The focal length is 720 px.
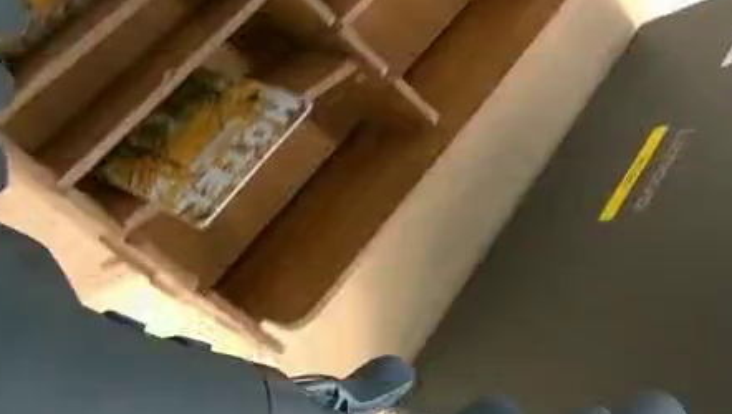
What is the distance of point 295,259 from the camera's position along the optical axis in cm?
28.6

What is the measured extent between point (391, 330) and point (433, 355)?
3.0 centimetres

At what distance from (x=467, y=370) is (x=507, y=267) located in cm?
8.2

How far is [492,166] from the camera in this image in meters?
0.485

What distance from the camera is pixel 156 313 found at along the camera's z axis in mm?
356

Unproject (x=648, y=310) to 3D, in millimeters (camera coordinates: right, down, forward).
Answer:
(130, 48, 313)

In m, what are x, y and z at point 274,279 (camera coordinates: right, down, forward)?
(-0.034, 0.028, 0.285)

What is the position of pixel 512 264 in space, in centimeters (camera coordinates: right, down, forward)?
(9.4, 3.7, 45.0)

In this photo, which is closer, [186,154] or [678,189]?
[186,154]

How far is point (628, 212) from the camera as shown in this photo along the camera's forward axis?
1.255ft

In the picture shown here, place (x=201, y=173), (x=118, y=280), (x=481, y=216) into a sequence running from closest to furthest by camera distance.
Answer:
(x=201, y=173) < (x=118, y=280) < (x=481, y=216)

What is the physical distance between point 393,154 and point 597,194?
18.5 centimetres

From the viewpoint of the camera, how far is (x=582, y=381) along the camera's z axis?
0.313 meters

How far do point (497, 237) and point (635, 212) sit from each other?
0.130 m

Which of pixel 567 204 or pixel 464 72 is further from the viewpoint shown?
pixel 567 204

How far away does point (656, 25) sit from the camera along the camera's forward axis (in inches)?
20.99

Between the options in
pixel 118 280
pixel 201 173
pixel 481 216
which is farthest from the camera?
pixel 481 216

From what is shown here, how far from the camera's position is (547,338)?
36.2 centimetres

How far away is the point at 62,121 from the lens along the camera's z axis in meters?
0.288

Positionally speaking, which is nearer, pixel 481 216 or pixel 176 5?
pixel 176 5

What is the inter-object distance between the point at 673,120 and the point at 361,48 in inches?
9.11

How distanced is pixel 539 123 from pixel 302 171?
0.774 feet

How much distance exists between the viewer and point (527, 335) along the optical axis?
1.241 ft
